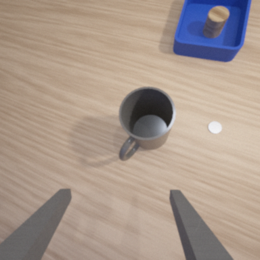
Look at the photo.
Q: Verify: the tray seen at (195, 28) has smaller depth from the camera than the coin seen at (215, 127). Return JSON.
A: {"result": false}
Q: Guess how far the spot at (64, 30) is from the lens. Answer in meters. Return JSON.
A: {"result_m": 0.404}
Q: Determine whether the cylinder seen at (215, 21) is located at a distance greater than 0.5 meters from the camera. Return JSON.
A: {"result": false}
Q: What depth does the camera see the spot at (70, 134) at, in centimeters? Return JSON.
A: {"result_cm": 32.6}
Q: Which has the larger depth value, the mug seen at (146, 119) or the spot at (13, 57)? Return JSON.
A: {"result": "spot at (13, 57)"}
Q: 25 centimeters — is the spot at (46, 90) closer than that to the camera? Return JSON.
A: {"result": false}
